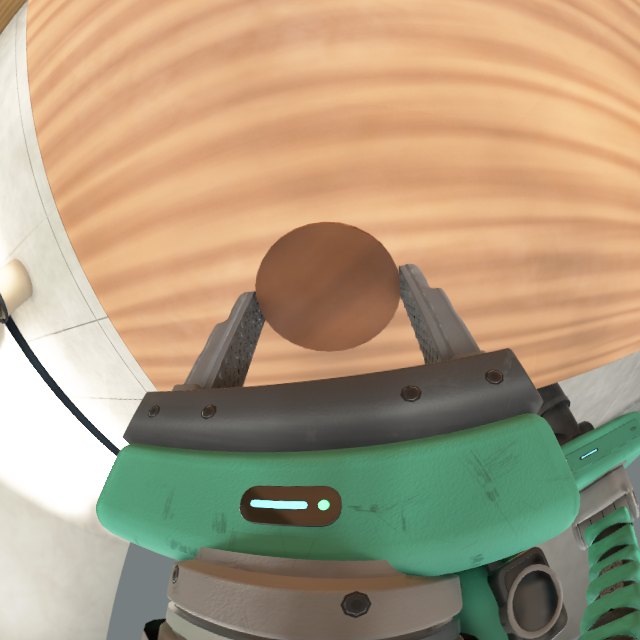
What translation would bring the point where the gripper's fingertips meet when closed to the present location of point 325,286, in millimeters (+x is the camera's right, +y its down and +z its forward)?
(-2, -3, -6)

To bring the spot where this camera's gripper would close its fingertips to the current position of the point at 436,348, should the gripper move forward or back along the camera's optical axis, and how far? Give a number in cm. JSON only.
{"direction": "back", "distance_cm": 6.6}

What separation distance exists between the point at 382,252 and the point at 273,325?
0.07 m

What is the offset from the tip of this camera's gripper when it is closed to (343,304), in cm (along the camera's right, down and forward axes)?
(0.8, 0.6, 0.0)

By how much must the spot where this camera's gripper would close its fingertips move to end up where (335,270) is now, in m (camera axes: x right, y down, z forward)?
(0.003, -0.011, -0.012)

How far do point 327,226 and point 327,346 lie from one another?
0.07 meters

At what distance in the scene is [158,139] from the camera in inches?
7.79

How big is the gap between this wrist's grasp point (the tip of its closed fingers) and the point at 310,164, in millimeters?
139

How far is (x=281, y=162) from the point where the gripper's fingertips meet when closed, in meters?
0.15

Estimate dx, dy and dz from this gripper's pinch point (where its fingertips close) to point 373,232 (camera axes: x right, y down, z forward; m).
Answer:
(0.046, -0.068, 0.099)

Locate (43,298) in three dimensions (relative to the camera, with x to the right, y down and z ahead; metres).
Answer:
(-1.896, -0.147, 1.214)

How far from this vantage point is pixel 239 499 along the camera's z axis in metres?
0.04

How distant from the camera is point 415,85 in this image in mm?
167

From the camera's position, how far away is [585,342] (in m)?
0.31

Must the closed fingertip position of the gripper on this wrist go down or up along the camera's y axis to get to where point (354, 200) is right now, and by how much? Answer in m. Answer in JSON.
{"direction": "up", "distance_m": 0.094}

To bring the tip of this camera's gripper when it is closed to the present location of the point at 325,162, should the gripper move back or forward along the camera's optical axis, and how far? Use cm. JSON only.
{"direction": "forward", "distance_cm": 6.4}

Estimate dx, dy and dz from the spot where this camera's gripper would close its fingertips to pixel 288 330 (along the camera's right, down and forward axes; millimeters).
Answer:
(-23, 21, 12)

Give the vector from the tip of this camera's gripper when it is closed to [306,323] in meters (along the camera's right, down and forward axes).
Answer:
(-0.012, 0.017, 0.008)

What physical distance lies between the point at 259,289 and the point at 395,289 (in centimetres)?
7.4

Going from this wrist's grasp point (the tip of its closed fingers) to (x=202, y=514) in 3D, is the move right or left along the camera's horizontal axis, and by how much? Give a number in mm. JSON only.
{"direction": "left", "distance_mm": 27}
